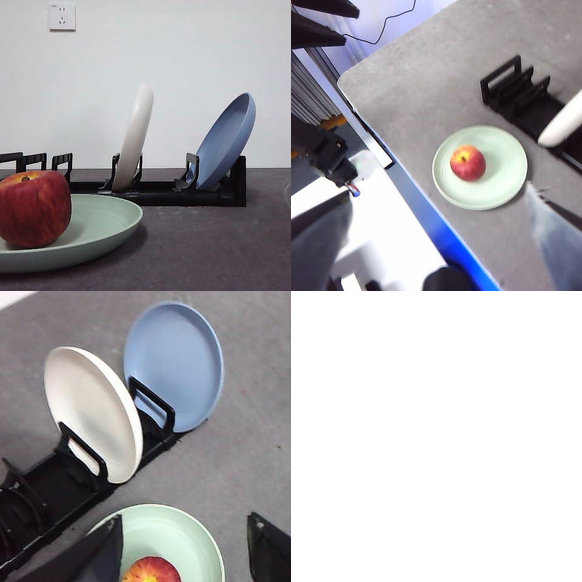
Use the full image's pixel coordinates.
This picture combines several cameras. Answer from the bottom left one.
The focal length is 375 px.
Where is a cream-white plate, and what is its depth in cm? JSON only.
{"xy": [92, 413], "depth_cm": 55.0}
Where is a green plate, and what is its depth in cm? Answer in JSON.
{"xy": [191, 542], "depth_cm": 52.4}
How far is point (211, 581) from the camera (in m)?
0.49
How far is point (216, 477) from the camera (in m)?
0.59
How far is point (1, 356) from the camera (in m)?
0.73
